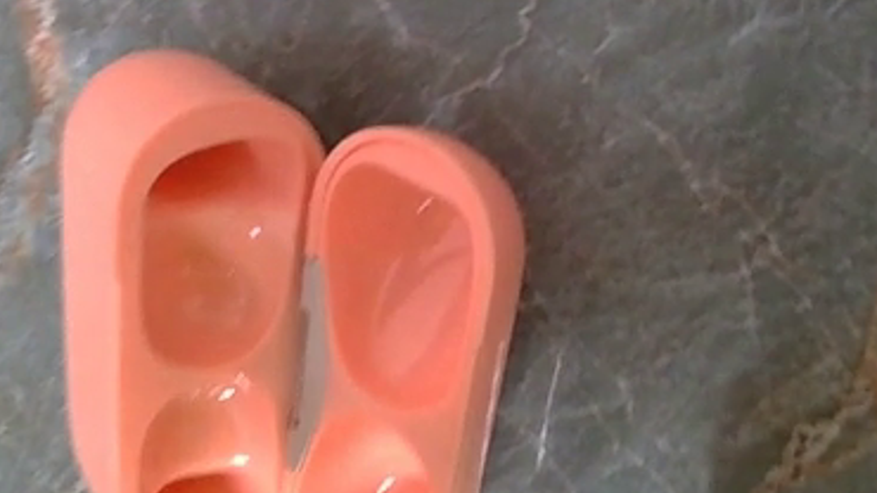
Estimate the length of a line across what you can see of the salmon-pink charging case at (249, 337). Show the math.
True size ≈ 4.8 cm
Endpoints: (66, 295), (495, 395)
Size in the image = sqrt((495 - 66)^2 + (395 - 295)^2) = 441 px
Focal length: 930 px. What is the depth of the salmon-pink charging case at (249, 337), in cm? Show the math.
Depth = focal length * true size / size in the image = 930 * 4.8 / 441 = 10.1 cm
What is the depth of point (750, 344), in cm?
9.2
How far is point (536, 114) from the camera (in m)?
0.10
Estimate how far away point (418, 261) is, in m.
0.10
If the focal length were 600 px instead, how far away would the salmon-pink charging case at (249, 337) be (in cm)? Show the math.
Depth = focal length * true size / size in the image = 600 * 4.8 / 441 = 6.5 cm
